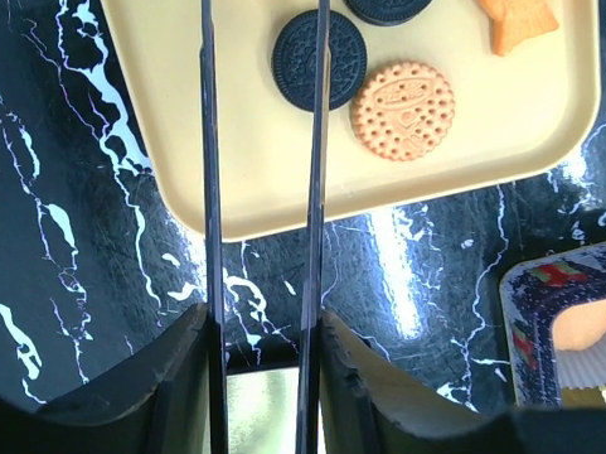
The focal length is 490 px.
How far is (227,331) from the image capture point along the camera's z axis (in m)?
0.287

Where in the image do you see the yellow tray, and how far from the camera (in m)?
(183,136), 0.253 m

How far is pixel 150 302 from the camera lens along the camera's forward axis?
0.280 m

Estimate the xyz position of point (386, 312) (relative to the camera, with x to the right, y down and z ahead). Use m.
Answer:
(0.048, 0.050, 0.287)

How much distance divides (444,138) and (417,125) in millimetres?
21

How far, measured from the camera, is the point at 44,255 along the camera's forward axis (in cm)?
27.1

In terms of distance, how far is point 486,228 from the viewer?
27.6 cm

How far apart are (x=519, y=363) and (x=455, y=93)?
153 mm

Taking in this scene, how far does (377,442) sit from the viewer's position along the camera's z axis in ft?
0.225

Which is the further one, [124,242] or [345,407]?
[124,242]

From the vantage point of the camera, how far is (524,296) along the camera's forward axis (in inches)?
10.10

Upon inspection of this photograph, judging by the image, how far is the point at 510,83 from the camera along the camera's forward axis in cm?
25.3

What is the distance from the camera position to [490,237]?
0.910 ft

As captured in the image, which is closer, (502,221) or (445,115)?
(445,115)

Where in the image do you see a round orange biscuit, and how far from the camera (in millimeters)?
(403, 109), 244 millimeters

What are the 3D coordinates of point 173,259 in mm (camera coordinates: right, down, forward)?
(-74, 18, 274)

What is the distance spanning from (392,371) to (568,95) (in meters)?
0.218
